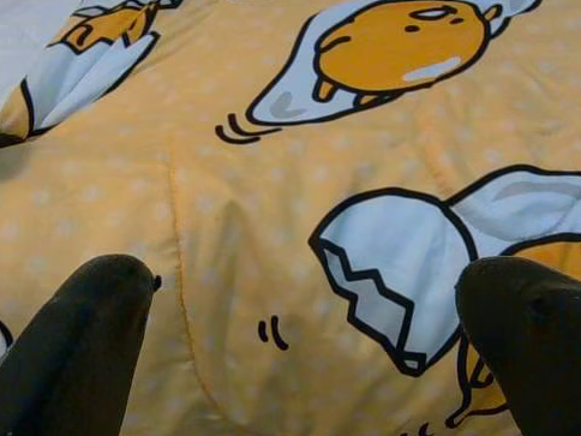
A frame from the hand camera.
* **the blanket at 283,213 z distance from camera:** 11.9 in.
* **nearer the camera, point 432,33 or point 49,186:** Point 49,186.
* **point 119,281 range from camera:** 3.4 in.
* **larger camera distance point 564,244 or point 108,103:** Point 108,103.
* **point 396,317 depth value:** 11.5 in.
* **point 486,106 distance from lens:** 13.6 in.
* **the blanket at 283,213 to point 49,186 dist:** 6.1 in.
